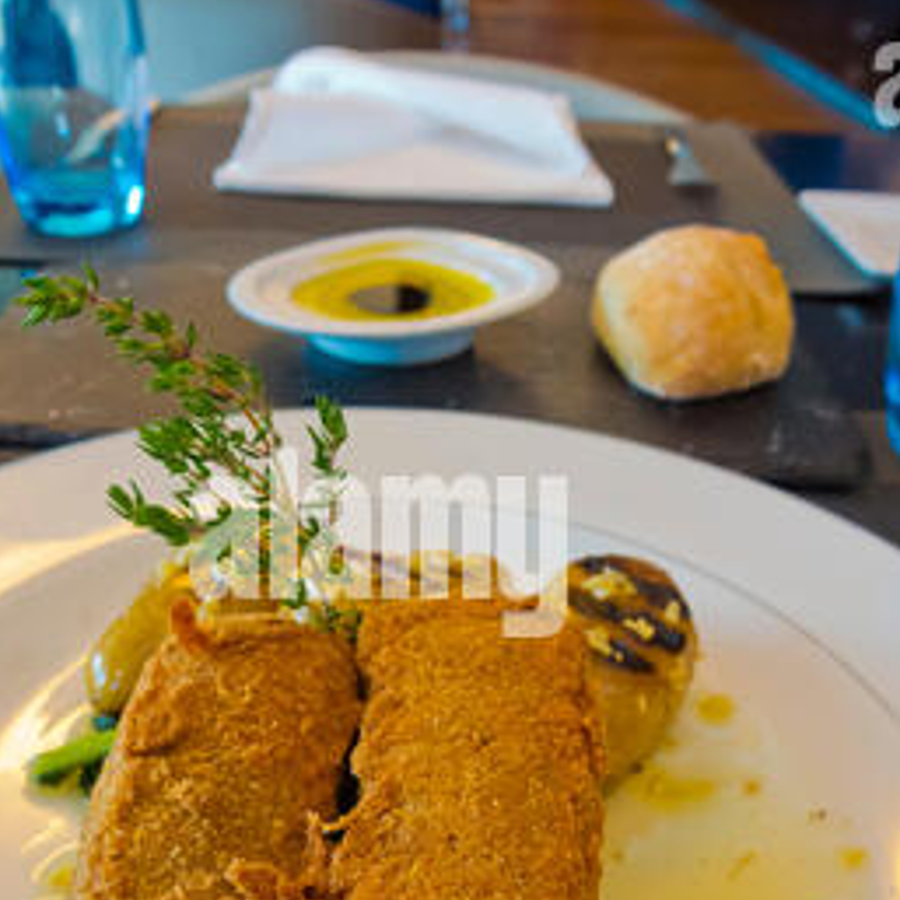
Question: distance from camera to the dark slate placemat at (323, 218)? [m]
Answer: 0.717 meters

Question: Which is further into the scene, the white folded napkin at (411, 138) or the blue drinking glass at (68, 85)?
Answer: The white folded napkin

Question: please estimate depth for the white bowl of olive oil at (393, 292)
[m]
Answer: 0.621 meters

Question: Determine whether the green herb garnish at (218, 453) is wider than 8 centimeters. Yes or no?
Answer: No

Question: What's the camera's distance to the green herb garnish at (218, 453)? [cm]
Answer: 40.9 centimeters

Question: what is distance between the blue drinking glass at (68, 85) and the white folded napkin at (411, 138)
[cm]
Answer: 17.0 centimeters

